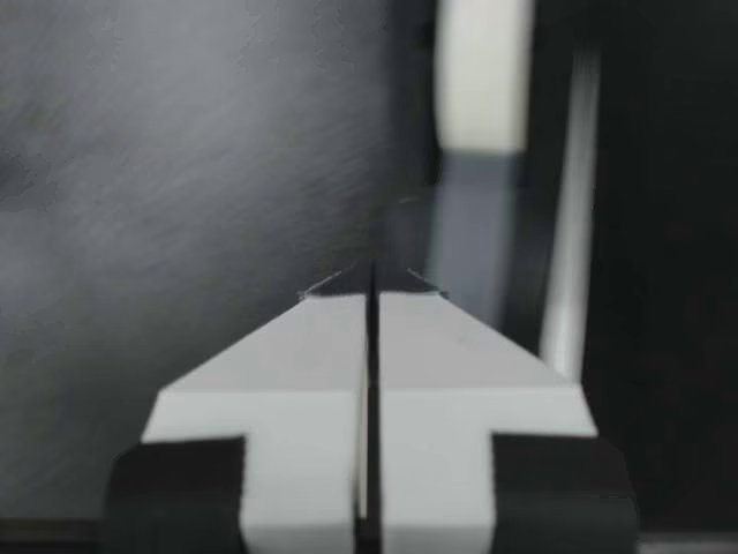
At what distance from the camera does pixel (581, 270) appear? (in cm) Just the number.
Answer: 25.2
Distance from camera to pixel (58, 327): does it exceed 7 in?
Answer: yes
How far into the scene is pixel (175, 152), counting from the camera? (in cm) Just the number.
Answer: 27.8
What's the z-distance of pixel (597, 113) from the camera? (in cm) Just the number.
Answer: 24.1
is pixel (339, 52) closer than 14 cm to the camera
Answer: no
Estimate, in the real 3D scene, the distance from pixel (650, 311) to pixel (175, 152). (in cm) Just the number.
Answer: 18.1
